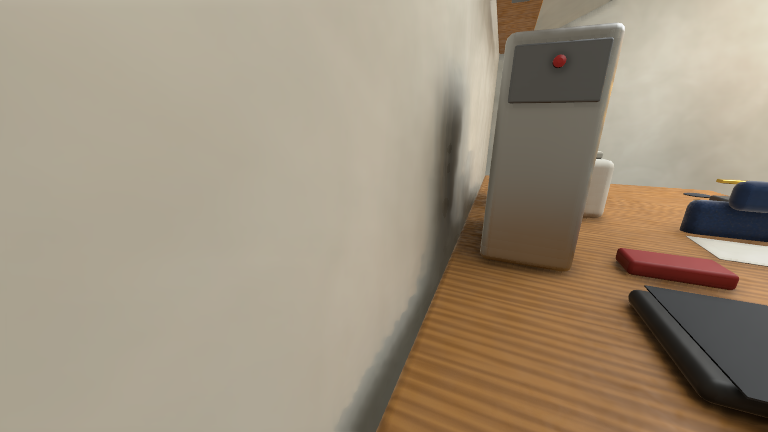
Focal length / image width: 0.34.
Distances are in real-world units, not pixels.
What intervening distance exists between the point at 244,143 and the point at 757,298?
3.363 feet

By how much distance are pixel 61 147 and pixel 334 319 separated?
26.4cm

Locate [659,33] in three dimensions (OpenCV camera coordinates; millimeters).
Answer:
(2614, -1731, 2696)

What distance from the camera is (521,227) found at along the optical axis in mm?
716

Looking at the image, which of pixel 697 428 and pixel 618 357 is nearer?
pixel 697 428

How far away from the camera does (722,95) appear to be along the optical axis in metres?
2.648

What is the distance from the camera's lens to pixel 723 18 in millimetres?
2522

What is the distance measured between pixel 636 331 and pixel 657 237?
68.8cm

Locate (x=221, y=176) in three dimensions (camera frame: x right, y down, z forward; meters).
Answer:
(-0.095, -0.023, 0.166)

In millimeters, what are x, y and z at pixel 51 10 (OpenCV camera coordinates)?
(-115, -71, 98)

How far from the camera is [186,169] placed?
0.147 meters

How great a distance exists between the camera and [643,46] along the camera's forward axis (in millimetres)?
2760

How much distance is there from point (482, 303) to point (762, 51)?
3.992 metres

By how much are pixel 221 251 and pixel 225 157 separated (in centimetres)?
5.7

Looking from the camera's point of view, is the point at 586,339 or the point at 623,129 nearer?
the point at 586,339

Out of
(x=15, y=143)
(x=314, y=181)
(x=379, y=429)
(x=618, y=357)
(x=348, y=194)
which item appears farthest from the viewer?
(x=618, y=357)

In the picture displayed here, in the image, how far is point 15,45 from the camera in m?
0.092

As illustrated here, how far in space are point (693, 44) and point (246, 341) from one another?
418.4 cm

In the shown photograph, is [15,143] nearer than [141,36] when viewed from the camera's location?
Yes

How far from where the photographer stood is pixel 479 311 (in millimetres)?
556

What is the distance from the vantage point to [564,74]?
0.600 m

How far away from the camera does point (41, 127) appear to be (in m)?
0.099

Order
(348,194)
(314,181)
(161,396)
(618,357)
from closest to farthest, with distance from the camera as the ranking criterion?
(161,396) < (314,181) < (348,194) < (618,357)
